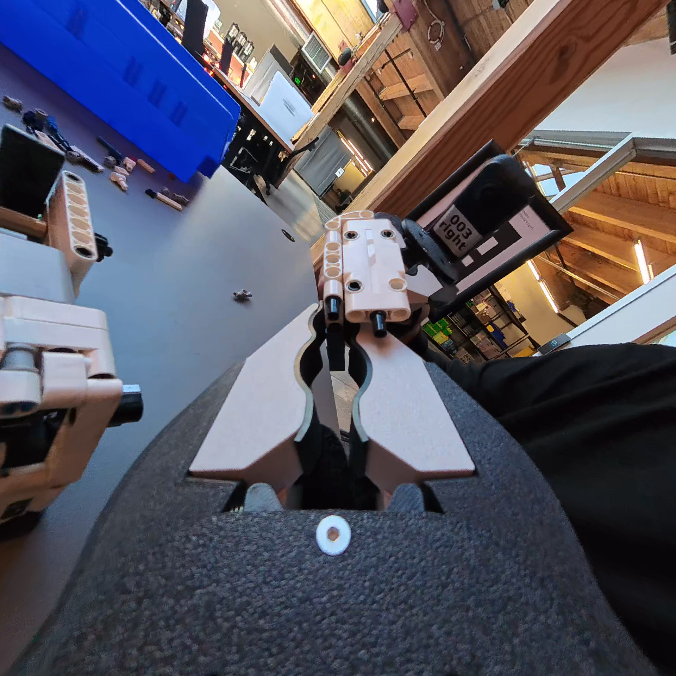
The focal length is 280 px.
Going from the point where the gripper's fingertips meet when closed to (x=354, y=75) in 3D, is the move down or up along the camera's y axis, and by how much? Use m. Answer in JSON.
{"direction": "up", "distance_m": 3.787}

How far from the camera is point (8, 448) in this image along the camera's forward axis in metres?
0.079

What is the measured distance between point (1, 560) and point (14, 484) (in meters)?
0.032

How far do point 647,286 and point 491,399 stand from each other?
1815 millimetres

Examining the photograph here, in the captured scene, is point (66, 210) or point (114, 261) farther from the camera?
point (114, 261)

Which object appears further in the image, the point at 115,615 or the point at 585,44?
the point at 585,44

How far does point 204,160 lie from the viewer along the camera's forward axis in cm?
34.8

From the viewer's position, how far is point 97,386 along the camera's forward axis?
0.249ft

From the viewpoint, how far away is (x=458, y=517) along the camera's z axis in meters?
0.056

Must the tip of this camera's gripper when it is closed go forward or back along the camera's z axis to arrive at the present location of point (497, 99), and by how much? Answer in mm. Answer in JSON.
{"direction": "forward", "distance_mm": 511}

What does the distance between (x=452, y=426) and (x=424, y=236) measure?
225 millimetres

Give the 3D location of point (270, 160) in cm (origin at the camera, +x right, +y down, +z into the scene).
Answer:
(-68.9, -180.1, 288.2)

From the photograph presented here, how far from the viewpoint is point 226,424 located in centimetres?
7.5

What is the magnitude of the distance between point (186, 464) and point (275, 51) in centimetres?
712.9

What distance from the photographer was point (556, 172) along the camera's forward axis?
139.46 inches

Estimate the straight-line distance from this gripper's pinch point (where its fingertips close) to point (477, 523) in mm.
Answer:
113

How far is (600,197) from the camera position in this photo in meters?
3.824

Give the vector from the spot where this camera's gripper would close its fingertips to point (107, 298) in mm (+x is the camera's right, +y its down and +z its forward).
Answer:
(-139, -9, 18)

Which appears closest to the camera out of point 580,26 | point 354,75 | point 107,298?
point 107,298

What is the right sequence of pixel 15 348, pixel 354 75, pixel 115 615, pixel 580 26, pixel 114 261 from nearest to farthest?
1. pixel 115 615
2. pixel 15 348
3. pixel 114 261
4. pixel 580 26
5. pixel 354 75

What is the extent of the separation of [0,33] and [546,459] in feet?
2.109

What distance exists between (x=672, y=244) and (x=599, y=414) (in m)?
5.066

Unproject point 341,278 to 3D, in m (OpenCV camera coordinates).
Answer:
(0.001, -0.023, 0.109)

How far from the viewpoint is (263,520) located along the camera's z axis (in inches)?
2.03

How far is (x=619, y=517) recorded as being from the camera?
0.694ft

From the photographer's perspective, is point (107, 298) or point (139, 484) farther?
point (107, 298)

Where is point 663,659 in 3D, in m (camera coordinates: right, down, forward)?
(0.197, 0.195, 0.172)
